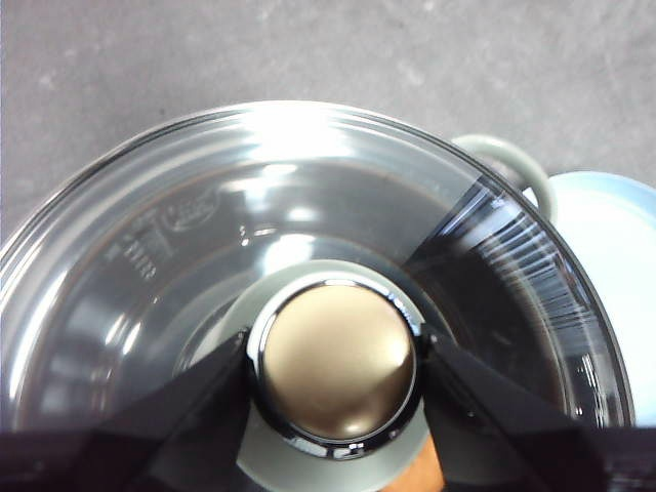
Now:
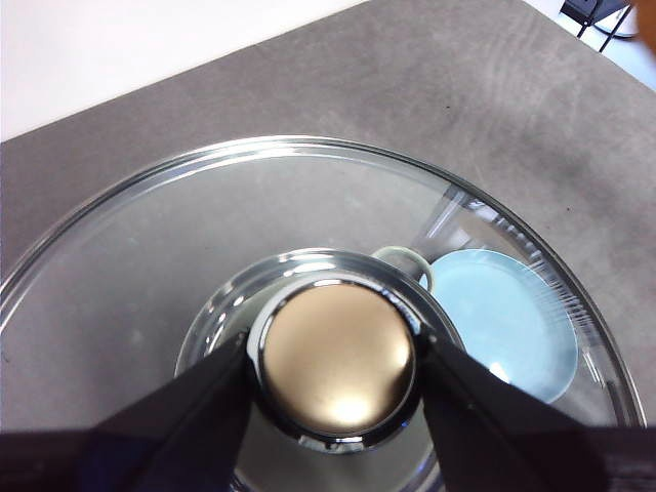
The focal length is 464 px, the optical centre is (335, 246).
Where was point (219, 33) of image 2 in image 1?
out of view
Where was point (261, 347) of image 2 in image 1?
moved
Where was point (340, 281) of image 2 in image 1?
moved
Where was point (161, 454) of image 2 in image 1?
on the gripper
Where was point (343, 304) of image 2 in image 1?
moved
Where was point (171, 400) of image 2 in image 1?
on the gripper
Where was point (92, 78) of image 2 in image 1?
out of view
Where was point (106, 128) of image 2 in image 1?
out of view
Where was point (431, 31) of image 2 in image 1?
out of view
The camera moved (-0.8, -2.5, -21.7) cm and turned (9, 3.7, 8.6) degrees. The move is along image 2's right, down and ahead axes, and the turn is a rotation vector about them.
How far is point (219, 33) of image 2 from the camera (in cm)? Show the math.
In image 1: out of view, so can't triangulate
Depth: about 73.8 cm
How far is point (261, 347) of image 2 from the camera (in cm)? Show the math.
In image 1: it moved, so can't triangulate
Depth: about 10.8 cm
